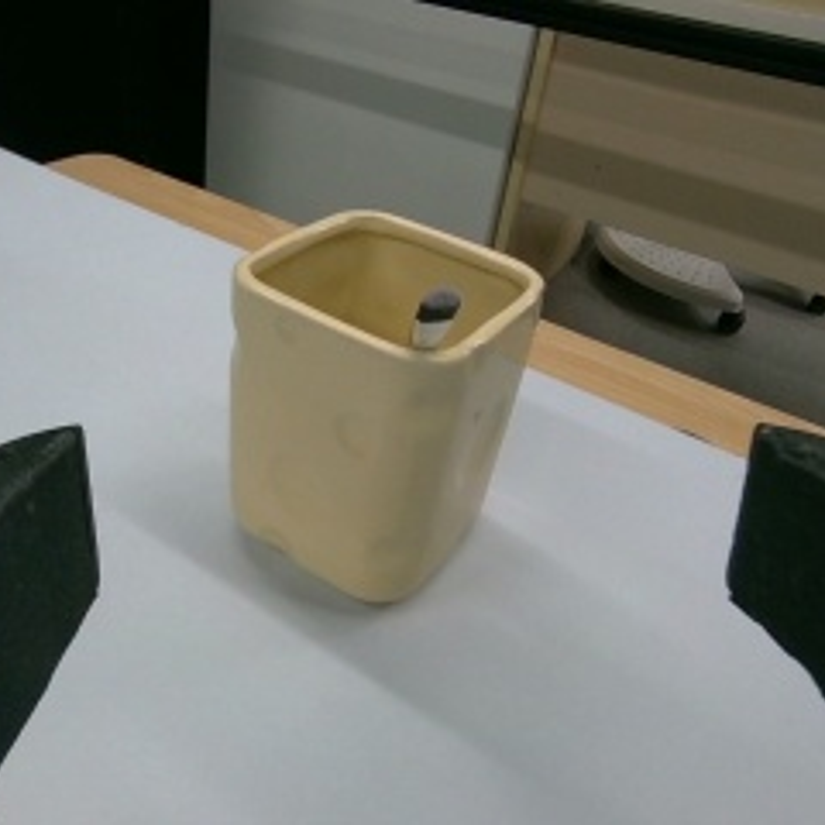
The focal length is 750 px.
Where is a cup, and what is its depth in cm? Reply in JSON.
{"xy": [379, 403], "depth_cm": 21.0}
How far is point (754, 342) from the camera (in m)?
1.81
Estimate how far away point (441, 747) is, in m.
0.23
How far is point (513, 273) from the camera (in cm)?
25.2
